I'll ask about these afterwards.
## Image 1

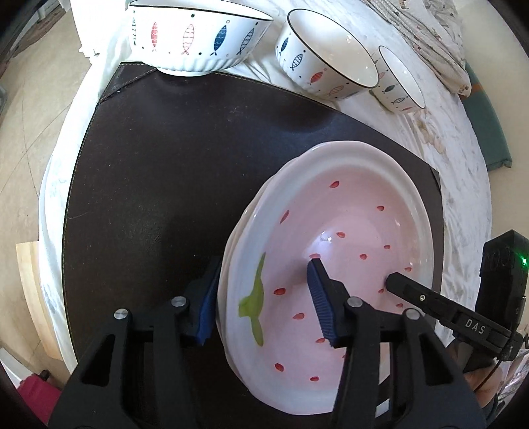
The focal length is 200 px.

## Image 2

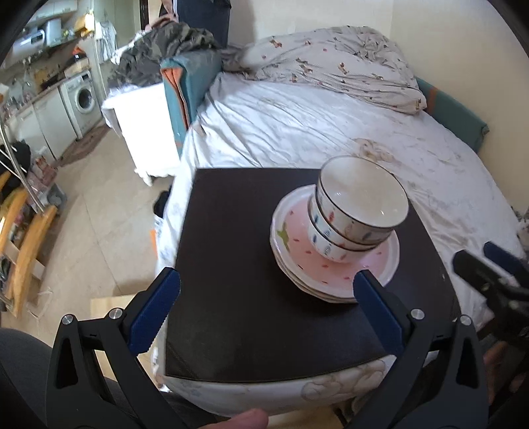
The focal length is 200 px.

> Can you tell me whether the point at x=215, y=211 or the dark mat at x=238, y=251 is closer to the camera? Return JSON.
{"value": "dark mat at x=238, y=251"}
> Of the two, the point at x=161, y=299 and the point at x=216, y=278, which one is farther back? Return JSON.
{"value": "point at x=216, y=278"}
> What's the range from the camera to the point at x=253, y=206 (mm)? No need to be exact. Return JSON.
{"value_mm": 359}
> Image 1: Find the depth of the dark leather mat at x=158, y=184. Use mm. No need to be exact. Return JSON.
{"value_mm": 117}
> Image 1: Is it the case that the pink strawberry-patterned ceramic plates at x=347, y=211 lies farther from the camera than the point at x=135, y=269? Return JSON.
{"value": true}
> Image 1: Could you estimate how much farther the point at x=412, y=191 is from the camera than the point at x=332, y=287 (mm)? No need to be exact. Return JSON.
{"value_mm": 53}
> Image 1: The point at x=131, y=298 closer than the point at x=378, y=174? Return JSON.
{"value": true}
